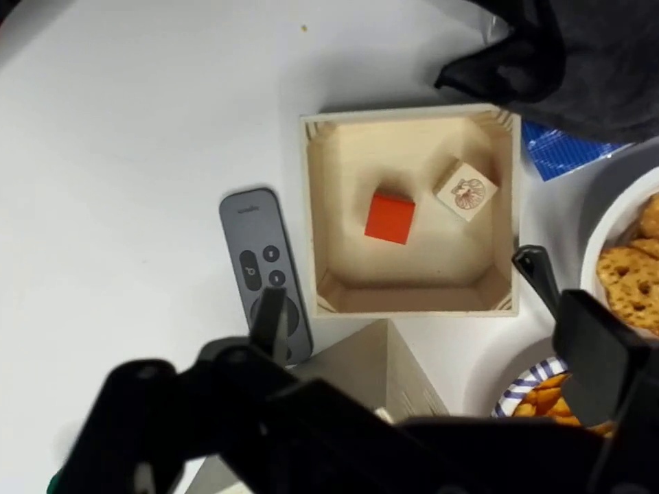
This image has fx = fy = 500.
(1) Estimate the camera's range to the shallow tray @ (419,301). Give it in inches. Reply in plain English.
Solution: In this image, the depth of the shallow tray @ (419,301) is roughly 13.6 in.
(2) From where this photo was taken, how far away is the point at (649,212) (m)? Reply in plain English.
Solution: The point at (649,212) is at a depth of 0.335 m.
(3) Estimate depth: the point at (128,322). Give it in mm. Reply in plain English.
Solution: The z-distance from the camera to the point at (128,322) is 416 mm.
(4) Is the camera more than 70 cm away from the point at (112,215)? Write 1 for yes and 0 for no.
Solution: 0
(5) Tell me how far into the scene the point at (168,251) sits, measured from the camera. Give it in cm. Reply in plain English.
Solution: The point at (168,251) sits 40.1 cm from the camera.
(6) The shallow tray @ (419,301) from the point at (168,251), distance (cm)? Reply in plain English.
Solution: Straight-line distance, the shallow tray @ (419,301) to the point at (168,251): 20.1 cm.
